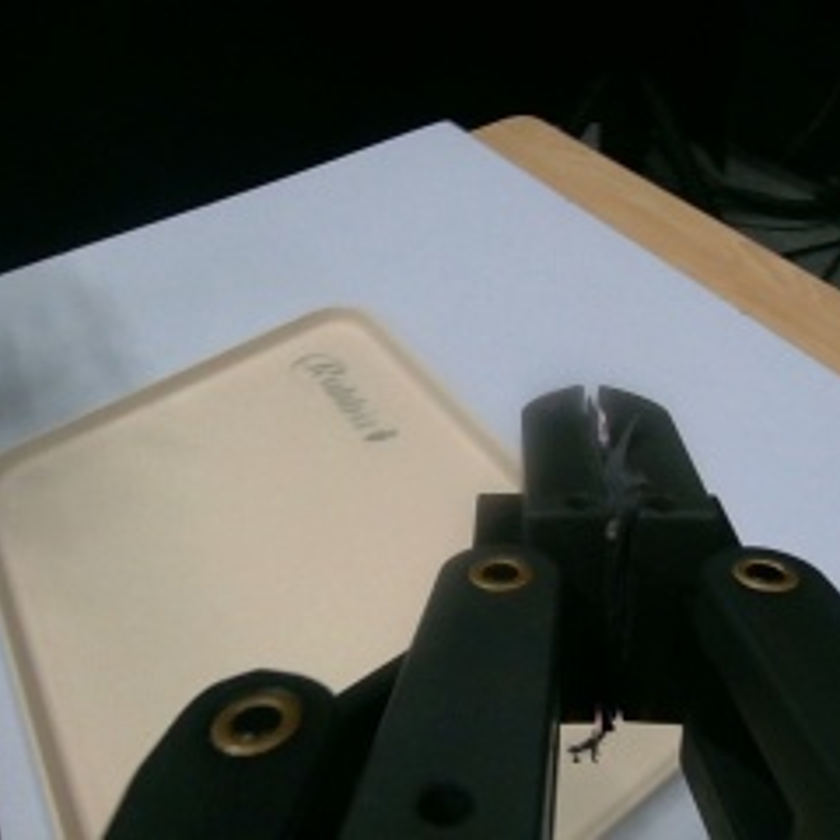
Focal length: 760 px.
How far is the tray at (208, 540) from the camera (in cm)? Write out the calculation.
Real size ≈ 26.5 cm
Edge pixels: (14, 666), (452, 404)
Size in the image = √((452 − 14)² + (666 − 404)²) = 510 px
Depth = focal length × real size ÷ size in the image = 760 × 26.5 ÷ 510 = 39.5 cm
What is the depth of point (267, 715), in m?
0.061
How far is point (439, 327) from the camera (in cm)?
53.7
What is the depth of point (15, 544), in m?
0.419
